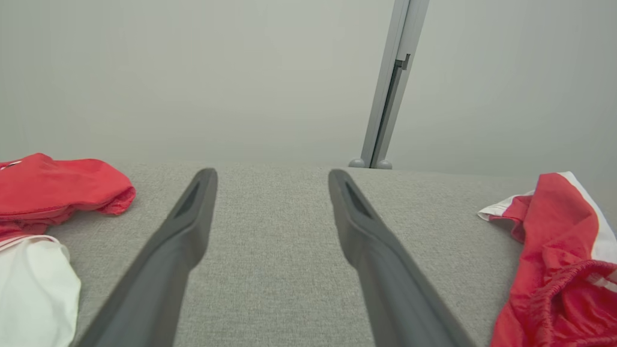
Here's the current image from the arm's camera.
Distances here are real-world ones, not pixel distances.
straight-line distance the point at column 322, row 257 to the point at column 189, row 206: 0.202 metres.
straight-line distance the point at column 542, row 238 to the point at column 522, row 171: 0.642 metres.
straight-line distance the point at column 54, row 153 to the point at column 521, row 14: 1.121 metres.
larger camera distance the point at column 521, row 14 or the point at column 522, row 171: The point at column 522, row 171.
